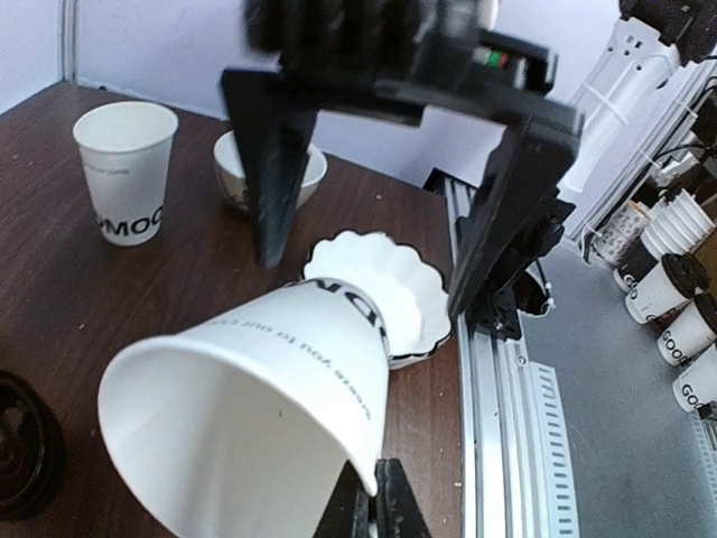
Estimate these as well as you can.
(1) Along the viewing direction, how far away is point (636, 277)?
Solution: 56 centimeters.
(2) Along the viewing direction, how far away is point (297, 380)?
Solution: 8 centimeters.
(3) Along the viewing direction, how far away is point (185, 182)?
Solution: 38 centimeters.
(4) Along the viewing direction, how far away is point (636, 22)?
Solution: 23 centimeters.
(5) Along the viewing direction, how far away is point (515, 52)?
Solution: 10 centimeters.
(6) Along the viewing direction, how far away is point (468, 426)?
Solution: 30 centimeters.
